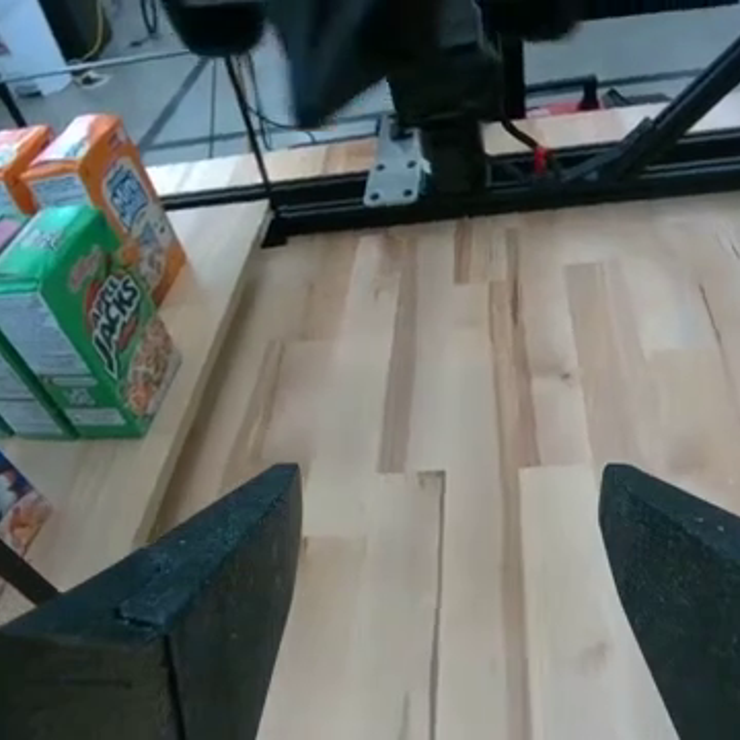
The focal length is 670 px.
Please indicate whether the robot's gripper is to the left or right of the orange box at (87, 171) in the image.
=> Right
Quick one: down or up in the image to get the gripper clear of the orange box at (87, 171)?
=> Down
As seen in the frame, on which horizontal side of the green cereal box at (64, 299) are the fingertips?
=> Right
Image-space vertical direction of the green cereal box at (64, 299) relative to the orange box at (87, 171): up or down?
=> Down
